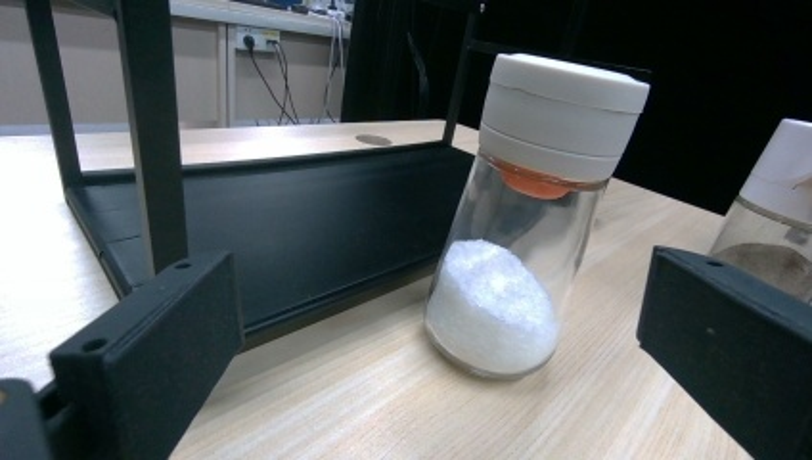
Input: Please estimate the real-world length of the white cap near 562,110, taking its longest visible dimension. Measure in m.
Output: Approximately 0.061 meters
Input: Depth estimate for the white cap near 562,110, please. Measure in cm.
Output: Approximately 16.5 centimeters
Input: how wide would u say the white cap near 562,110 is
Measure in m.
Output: Approximately 0.043 meters
